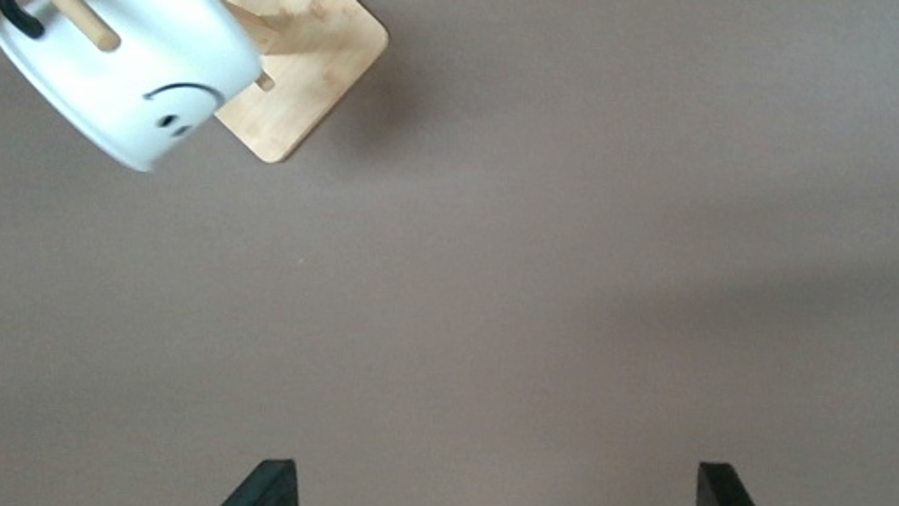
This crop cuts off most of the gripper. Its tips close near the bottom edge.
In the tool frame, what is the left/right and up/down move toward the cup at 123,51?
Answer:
left 18.0 centimetres and up 13.6 centimetres
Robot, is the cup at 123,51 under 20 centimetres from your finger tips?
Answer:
no
